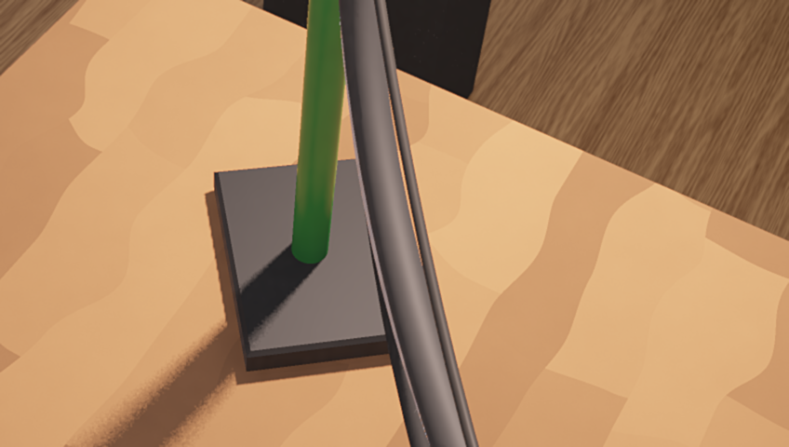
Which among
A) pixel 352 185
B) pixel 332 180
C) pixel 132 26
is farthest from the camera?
pixel 132 26

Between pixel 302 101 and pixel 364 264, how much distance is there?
0.341 feet

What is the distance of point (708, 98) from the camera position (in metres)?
2.074

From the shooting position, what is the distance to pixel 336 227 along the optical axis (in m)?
0.654

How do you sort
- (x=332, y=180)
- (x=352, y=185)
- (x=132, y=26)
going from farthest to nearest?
(x=132, y=26) → (x=352, y=185) → (x=332, y=180)

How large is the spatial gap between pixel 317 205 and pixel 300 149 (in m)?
0.032

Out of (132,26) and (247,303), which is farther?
(132,26)

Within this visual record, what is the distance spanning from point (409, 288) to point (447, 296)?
212 millimetres

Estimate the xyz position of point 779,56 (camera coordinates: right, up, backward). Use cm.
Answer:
(58.5, 25.4, -214.7)

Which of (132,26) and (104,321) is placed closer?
(104,321)

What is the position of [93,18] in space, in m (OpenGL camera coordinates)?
(-0.159, 0.108, -0.746)

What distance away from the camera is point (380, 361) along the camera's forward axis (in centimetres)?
62.8

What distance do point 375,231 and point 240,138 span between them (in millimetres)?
258

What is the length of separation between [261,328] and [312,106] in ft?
0.358

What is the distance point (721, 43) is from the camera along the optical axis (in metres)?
2.153

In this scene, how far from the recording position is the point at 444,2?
5.550 ft

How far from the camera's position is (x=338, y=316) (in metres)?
0.623

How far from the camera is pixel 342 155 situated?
703 millimetres

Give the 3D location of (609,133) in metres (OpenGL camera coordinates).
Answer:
(0.307, 0.128, -2.009)

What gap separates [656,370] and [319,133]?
7.62 inches

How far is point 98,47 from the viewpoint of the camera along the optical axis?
0.733 m

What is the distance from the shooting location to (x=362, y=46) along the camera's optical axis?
1.552 feet
